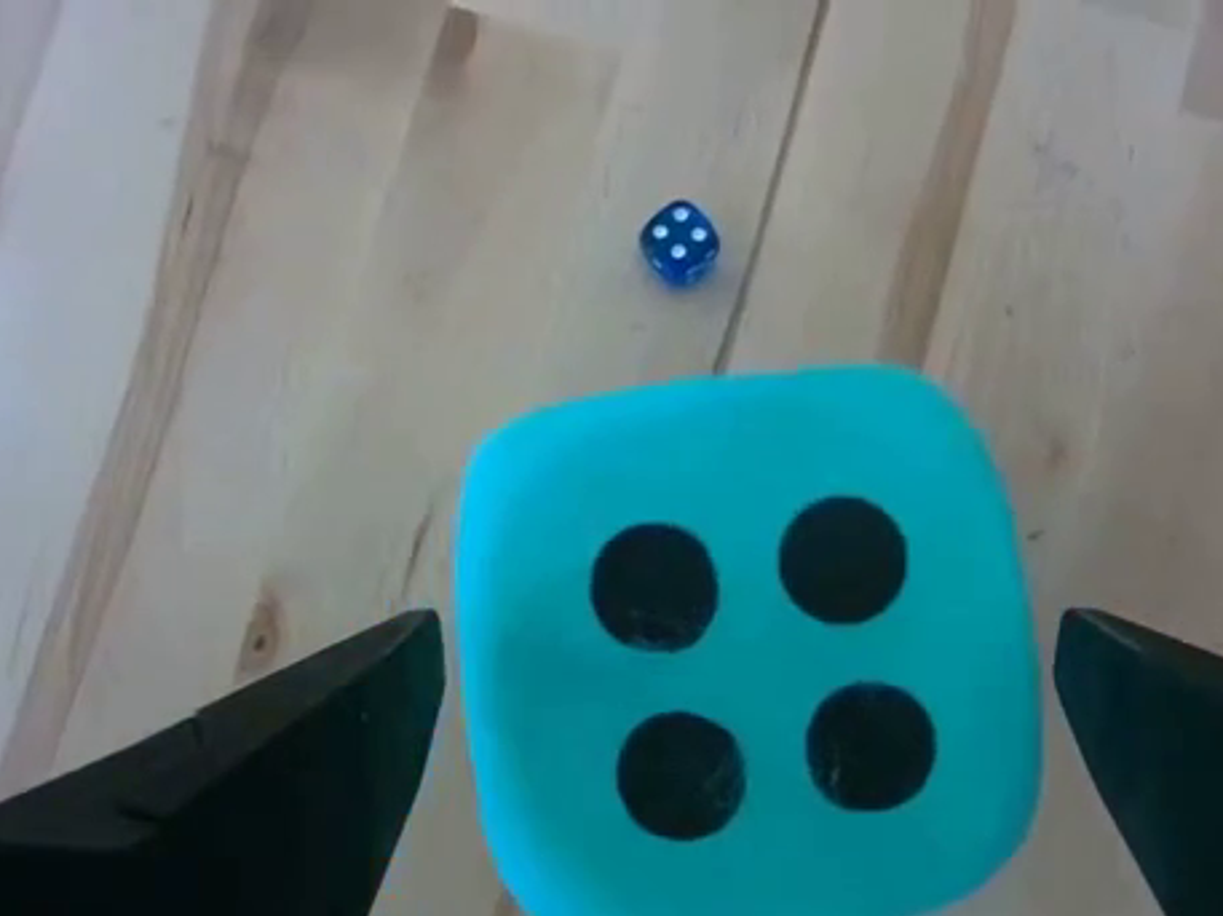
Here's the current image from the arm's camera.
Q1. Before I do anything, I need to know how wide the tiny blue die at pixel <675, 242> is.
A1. Approximately 16 mm.

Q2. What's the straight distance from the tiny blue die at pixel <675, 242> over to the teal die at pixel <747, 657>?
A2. Approximately 109 mm.

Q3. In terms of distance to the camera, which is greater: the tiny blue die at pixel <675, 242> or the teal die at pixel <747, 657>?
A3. The tiny blue die.

